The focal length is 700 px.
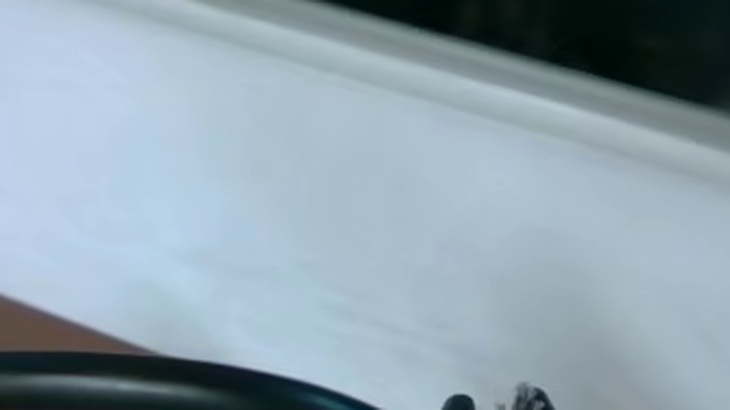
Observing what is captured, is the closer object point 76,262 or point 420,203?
point 420,203

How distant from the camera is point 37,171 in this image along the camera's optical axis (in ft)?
2.152

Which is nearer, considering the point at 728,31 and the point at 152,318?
the point at 728,31

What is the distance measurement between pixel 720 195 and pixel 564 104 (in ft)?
0.374

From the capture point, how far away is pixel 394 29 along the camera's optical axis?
482 mm

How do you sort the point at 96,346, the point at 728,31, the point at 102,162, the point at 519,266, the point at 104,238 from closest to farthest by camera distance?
1. the point at 728,31
2. the point at 519,266
3. the point at 102,162
4. the point at 104,238
5. the point at 96,346

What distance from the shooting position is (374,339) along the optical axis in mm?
601

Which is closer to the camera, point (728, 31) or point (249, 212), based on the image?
point (728, 31)

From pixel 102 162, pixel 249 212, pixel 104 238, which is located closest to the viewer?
pixel 249 212

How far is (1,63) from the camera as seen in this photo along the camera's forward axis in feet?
1.982

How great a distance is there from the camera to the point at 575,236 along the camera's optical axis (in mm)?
469

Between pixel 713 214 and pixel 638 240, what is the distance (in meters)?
0.053

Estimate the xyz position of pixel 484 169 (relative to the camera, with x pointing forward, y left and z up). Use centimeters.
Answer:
(47.2, -8.2, 2.4)

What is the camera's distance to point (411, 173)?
498mm

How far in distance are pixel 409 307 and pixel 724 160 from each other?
26.9 cm

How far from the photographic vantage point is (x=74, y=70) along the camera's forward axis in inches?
22.68

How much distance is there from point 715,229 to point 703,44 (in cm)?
12.5

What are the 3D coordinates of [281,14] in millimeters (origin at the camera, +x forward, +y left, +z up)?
(495, 54, 131)

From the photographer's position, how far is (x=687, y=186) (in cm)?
41.8

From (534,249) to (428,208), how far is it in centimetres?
8.2

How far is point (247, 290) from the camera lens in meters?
0.630

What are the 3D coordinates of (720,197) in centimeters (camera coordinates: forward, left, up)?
(41.2, -22.3, 0.5)

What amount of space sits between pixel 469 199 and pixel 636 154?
0.395 feet
